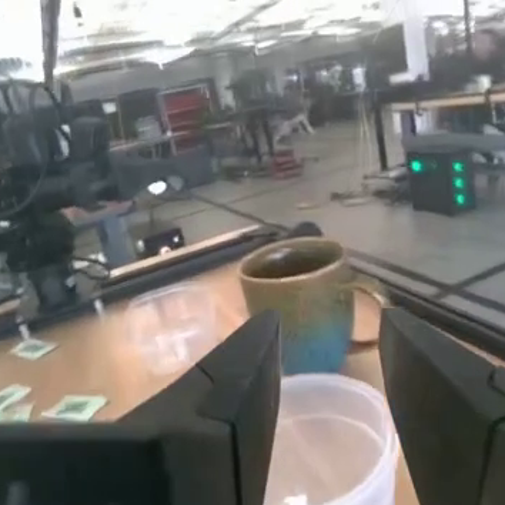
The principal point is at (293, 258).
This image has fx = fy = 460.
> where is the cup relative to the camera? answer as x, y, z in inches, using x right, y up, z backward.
(0.7, -4.6, -11.6)
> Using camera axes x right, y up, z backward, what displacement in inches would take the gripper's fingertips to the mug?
(-0.1, -0.8, -10.8)
